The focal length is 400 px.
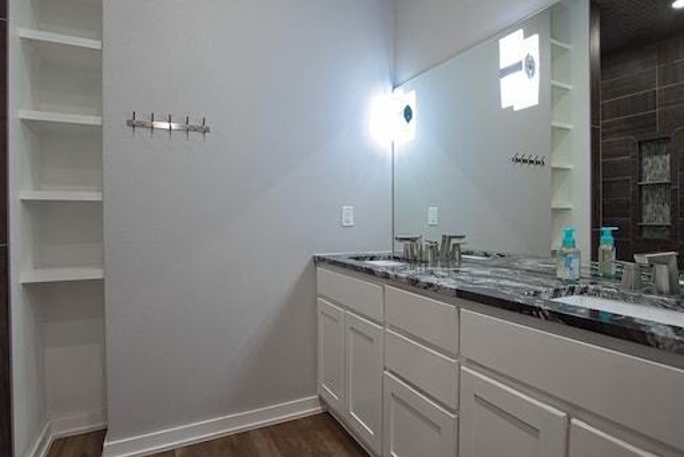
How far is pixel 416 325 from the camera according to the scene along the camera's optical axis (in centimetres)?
141

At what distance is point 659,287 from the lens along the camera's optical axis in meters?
1.15

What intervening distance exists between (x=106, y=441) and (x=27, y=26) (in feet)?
6.24

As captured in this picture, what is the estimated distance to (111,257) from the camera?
1.87m

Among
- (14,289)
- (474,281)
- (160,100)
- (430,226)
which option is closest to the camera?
(474,281)

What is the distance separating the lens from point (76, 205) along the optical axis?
6.66 feet

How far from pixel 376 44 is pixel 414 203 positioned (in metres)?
1.05

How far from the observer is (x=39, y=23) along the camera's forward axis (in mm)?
1961

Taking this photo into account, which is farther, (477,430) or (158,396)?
(158,396)

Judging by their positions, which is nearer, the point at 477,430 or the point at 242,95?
the point at 477,430

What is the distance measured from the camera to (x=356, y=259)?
223cm

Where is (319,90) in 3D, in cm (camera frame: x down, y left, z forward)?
(-81, 13, 231)

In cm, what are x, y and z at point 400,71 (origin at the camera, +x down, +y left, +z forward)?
(-101, -38, 253)

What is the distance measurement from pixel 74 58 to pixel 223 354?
162cm

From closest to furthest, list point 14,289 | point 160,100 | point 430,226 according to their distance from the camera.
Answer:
point 14,289, point 160,100, point 430,226

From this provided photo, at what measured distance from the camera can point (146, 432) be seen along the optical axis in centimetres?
194

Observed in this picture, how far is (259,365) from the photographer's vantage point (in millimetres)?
2192

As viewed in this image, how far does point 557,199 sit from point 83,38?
92.8 inches

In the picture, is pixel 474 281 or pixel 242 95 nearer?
pixel 474 281

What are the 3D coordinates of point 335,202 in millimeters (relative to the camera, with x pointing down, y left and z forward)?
(-157, 32, 2371)

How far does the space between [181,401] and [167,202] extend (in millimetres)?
991

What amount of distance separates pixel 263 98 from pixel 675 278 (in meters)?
1.94

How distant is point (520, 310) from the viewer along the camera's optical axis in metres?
1.00
